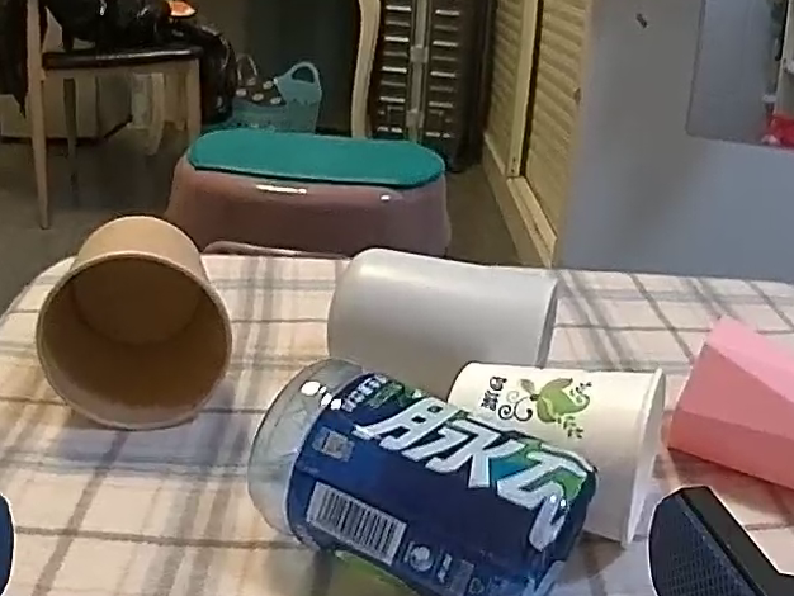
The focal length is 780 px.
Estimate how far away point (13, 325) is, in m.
0.429
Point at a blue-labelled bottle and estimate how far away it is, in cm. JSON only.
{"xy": [429, 497], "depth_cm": 23.4}
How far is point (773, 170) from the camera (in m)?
1.280
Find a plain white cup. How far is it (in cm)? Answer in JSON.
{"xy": [443, 308], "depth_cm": 35.2}
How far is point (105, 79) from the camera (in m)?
2.576
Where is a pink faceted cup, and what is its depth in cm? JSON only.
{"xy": [773, 421], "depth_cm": 29.8}
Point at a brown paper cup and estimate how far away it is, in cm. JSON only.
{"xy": [137, 322], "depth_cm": 41.2}
